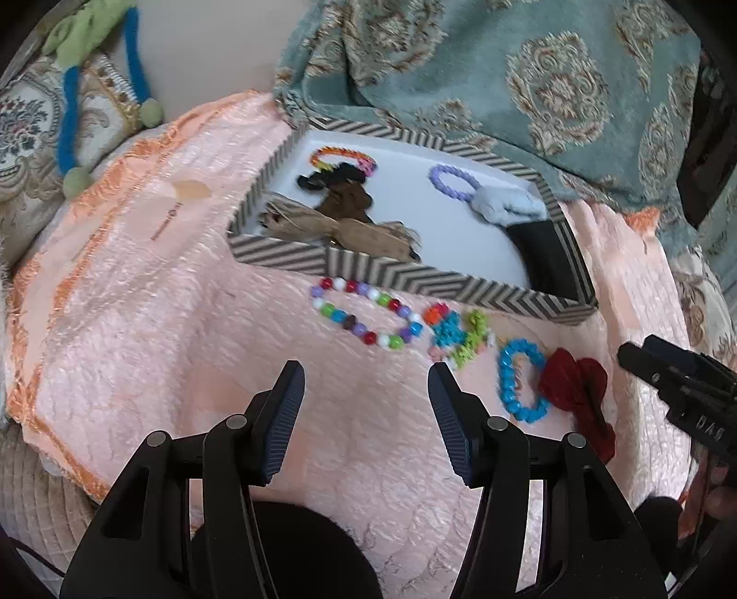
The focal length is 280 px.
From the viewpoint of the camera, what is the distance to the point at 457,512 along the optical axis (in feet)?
0.450

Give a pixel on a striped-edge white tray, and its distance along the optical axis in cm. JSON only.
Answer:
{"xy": [405, 272], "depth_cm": 19.9}

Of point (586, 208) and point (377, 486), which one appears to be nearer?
point (377, 486)

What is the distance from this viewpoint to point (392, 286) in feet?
0.713

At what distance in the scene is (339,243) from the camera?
20.9 centimetres

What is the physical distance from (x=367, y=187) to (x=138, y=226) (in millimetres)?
263

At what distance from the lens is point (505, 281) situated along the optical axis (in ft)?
0.800

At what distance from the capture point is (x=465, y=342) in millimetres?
200

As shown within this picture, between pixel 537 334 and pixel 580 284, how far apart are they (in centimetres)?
8.3

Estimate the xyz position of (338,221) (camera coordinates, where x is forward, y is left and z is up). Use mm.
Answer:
(211, 20, 61)

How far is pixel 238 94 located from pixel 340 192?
1.397 feet

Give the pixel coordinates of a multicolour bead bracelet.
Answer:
(363, 315)

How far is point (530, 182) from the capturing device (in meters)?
0.331

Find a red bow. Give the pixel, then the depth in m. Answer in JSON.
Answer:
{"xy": [579, 392], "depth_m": 0.167}

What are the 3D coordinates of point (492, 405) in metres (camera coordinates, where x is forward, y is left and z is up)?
(0.179, -0.091, -0.073)

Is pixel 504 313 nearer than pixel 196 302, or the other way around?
pixel 196 302

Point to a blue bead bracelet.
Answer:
(519, 380)

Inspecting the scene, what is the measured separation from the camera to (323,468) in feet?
0.483

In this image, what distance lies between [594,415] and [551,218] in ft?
0.789

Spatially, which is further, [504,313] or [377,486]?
[504,313]

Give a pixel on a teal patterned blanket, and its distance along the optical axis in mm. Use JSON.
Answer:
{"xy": [505, 79], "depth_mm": 306}

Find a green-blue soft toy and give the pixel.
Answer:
[74, 67]

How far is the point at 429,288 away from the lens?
8.33 inches
